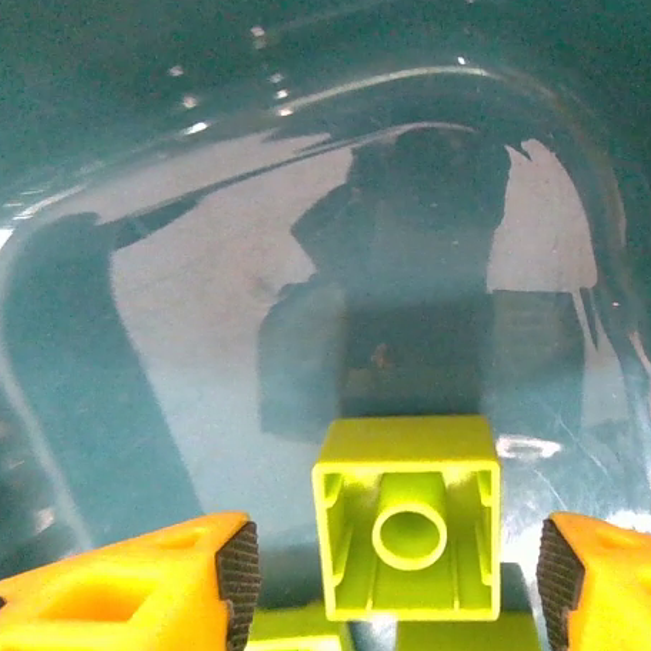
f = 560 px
- To place the lime green brick located at (501, 647) at the smaller lime brick located at (407, 488), would a person move it down or up in the picture?
a: down b: up
- b
- What lateral direction should the gripper take to approach the teal container located at (239, 219)?
a: left b: right
- a
- Would a rightward motion of the gripper carry it toward the lime green brick located at (501, 647)?
a: Yes b: No
- a
- which way does the smaller lime brick located at (407, 488) need to move to get to the teal container located at (239, 219)? left or right?
a: left b: right
- a
- The teal container located at (239, 219) stays where it is. Does the smaller lime brick located at (407, 488) need to move up or down in the image to get there?
a: up b: down
- a
